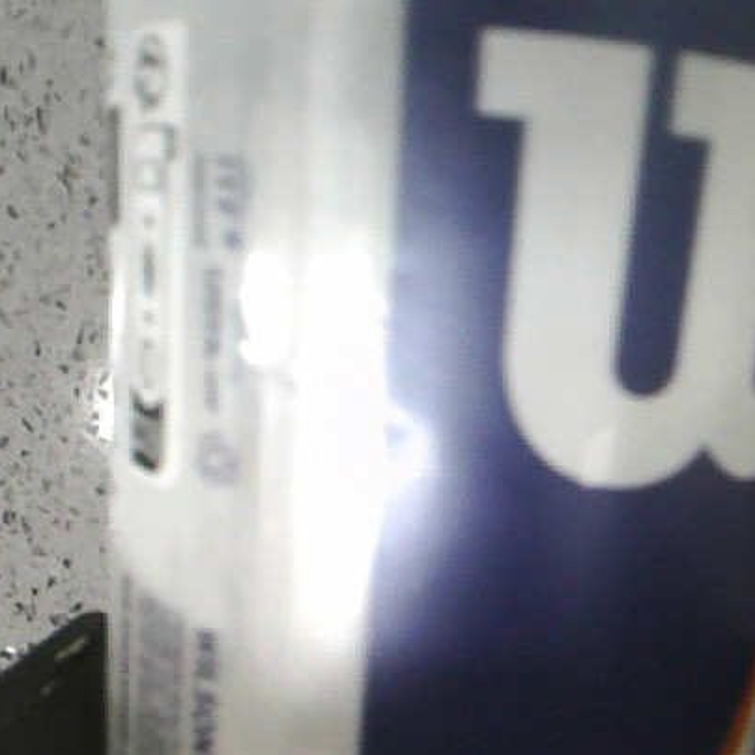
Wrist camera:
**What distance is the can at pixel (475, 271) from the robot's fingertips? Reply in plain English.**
The can at pixel (475, 271) sits 7.0 cm from the gripper's fingertips.

